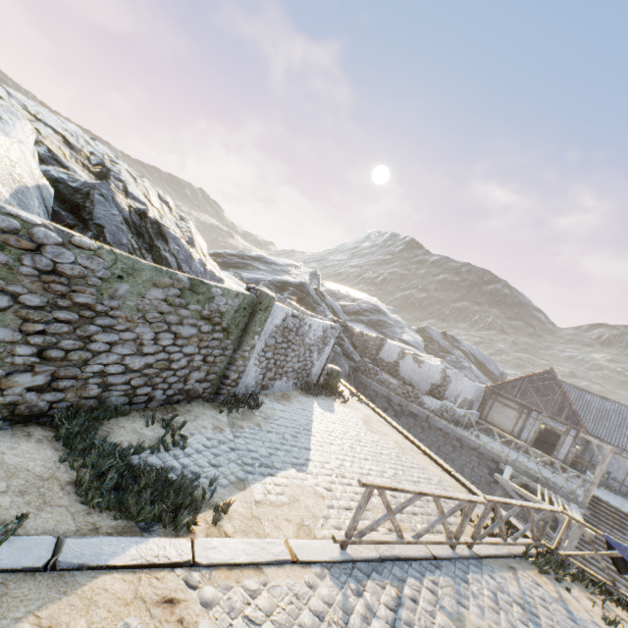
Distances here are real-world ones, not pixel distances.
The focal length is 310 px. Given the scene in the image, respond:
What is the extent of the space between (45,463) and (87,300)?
2.33m

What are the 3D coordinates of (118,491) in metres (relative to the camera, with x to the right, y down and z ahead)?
(-2.66, 2.41, 4.27)

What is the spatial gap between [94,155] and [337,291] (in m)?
27.2

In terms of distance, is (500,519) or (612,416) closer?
(500,519)

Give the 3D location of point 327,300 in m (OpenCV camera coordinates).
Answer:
(1.06, -1.06, 25.23)

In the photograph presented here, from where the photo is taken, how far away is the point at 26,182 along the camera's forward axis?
6359mm

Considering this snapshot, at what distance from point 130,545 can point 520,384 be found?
25.3 m

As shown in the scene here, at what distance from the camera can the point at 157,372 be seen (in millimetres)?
6535

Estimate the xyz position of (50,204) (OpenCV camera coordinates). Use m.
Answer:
(-5.98, -2.48, 7.12)

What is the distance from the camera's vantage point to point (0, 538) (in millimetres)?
3148

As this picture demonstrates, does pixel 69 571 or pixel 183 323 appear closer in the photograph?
pixel 69 571

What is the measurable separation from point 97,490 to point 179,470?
1.25m

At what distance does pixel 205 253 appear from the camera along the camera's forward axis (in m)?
16.2

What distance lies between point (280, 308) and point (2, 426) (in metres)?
6.21

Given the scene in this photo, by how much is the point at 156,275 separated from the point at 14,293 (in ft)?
6.41

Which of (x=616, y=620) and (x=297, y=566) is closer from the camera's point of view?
(x=297, y=566)

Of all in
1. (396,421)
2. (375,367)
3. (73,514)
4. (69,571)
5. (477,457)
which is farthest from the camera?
(375,367)

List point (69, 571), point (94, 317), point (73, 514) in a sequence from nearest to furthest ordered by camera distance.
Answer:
point (69, 571) → point (73, 514) → point (94, 317)

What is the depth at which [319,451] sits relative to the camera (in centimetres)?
816

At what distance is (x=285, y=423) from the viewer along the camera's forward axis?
896cm

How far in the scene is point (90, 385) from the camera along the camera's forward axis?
5.44 m

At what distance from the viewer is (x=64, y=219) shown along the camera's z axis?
7.27 metres

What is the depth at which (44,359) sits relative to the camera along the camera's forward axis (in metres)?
4.71
